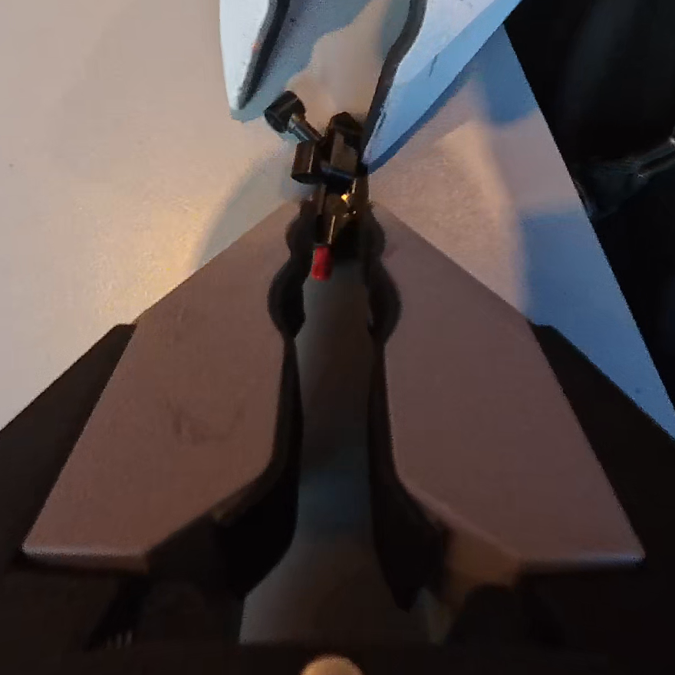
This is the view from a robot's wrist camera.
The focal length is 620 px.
The spot at (145, 393) is at a depth of 8.5 centimetres.
Of the spot at (637, 273) and the spot at (90, 51), nearest the camera position is the spot at (90, 51).
The range from the camera to the spot at (341, 431) is 14.8 centimetres.
Measured in 3D, the distance from the spot at (90, 51) to the spot at (145, 393) is 11.1 centimetres.
From where the picture was taken, the spot at (180, 364) is about 8.9 centimetres away.
Between the spot at (637, 273) and the spot at (341, 431), the distance is 10.5 centimetres.
